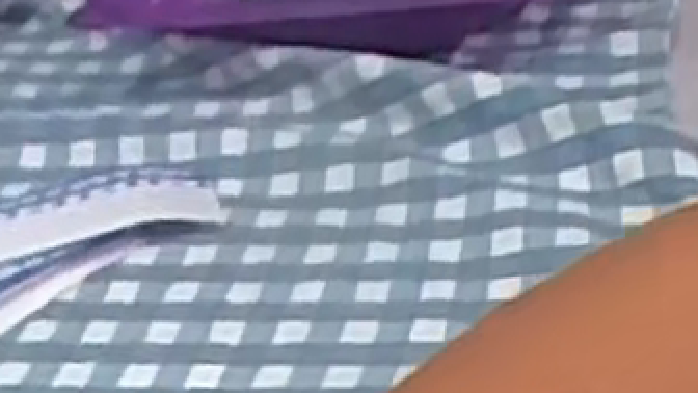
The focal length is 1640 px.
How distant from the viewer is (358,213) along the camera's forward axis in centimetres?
48.6

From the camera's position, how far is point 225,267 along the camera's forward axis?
1.544ft

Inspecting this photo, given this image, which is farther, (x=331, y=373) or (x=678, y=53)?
(x=678, y=53)

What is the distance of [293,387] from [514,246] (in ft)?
0.248

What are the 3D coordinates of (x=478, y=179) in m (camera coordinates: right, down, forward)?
(0.038, -0.005, 0.481)

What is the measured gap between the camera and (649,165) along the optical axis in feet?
1.520

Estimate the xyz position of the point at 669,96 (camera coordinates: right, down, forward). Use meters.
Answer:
(0.098, -0.030, 0.501)

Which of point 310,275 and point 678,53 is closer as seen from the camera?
point 310,275

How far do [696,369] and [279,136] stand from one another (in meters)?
0.257

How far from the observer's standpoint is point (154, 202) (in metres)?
0.488

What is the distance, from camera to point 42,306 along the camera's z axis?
0.461 metres

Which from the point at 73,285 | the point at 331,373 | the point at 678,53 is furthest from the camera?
the point at 678,53

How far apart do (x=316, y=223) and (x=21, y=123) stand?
0.126 meters

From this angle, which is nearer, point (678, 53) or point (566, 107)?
point (566, 107)

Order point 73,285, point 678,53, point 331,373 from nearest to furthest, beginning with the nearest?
point 331,373 → point 73,285 → point 678,53

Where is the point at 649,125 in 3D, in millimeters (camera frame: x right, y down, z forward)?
(87, -20, 475)

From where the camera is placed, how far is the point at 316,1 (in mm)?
517

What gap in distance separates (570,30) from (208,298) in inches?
6.78

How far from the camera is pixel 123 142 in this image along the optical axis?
0.526 m

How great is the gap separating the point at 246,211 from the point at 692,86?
5.88 inches

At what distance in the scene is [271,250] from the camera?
0.477 m

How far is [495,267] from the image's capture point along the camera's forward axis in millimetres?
446

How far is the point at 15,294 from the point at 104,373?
0.046 m
